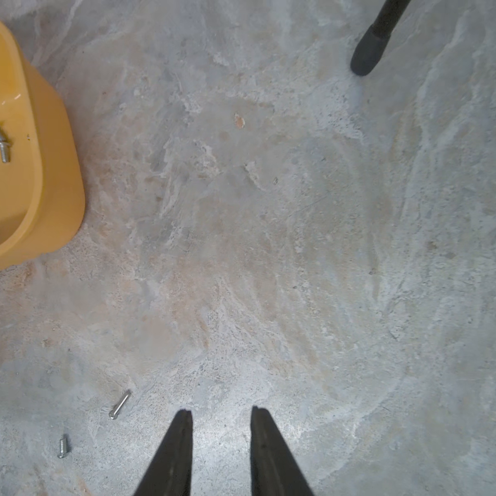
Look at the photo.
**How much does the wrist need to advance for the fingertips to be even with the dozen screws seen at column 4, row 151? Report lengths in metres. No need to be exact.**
~0.21 m

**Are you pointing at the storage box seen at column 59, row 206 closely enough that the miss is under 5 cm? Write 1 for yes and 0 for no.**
0

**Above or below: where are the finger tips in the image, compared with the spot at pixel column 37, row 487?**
above

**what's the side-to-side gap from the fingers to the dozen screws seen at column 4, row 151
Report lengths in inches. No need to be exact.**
left 8 in

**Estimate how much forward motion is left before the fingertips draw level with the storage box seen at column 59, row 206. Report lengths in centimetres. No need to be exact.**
~13 cm

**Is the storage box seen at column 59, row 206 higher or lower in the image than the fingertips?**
higher

